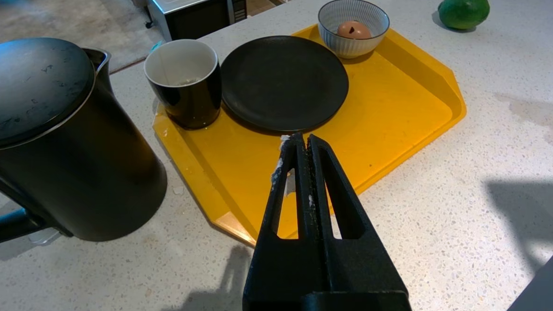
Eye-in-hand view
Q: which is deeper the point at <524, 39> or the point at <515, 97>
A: The point at <524, 39>.
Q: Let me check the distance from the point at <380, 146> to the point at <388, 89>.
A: 0.117 m.
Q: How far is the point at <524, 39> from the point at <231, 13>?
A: 1.591 m.
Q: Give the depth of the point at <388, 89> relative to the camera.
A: 0.500 m.
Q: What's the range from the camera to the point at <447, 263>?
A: 0.351 m.
